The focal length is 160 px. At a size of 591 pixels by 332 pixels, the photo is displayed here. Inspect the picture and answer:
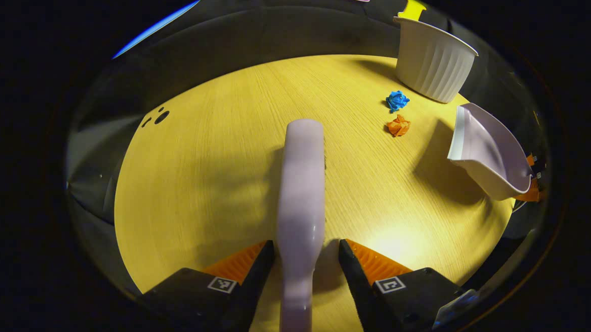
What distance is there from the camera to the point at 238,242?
0.429ft

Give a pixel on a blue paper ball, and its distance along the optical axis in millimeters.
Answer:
(397, 100), 197 millimeters

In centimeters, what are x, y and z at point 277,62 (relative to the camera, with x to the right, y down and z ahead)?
(-5.1, -30.8, 33.6)

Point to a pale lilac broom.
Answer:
[303, 191]

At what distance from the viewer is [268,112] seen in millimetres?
218

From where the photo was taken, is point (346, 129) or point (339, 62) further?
point (339, 62)

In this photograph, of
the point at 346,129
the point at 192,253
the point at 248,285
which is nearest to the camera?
the point at 248,285

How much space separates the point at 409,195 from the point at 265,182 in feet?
0.508

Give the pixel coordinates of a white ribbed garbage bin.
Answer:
(434, 58)

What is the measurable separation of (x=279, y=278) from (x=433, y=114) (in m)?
0.366

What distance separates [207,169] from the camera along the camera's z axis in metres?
0.176

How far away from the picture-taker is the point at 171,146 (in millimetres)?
207

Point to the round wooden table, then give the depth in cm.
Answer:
[207,166], 17.9 cm

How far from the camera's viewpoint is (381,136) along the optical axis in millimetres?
182

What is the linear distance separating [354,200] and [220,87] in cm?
35.3

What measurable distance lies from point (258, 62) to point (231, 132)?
297 millimetres

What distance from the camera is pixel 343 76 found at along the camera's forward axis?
266mm

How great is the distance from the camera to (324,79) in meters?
0.262

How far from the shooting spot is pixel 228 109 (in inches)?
9.20

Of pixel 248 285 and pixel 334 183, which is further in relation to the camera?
pixel 334 183

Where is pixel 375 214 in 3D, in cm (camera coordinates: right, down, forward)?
(7.6, 5.2, 13.4)

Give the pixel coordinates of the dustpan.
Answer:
[484, 156]
